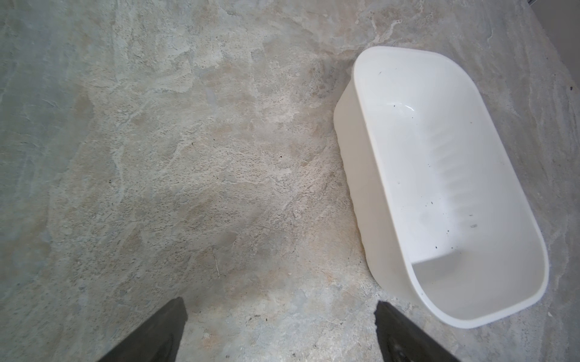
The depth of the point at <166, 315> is 7.6 cm.
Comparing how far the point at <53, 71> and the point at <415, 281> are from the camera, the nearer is the point at <415, 281>.
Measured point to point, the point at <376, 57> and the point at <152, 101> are 22.3 cm apart.
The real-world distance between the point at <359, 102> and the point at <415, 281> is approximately 14.7 cm.
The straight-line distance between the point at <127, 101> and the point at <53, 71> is 6.3 cm.
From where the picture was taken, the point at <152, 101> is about 19.3 cm away.
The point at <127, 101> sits 18.7 cm from the camera.
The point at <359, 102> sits 19.0 cm from the camera.
